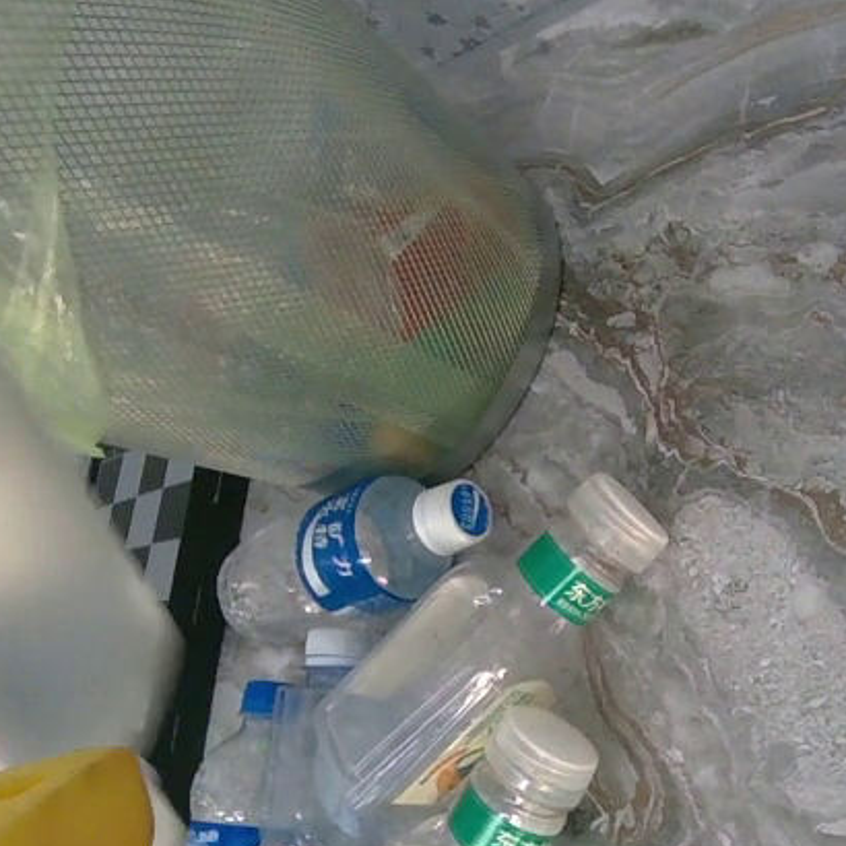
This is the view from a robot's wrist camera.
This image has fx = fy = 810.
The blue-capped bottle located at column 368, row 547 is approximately 5.9 cm in width.
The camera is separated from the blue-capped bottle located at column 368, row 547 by 35.9 cm.
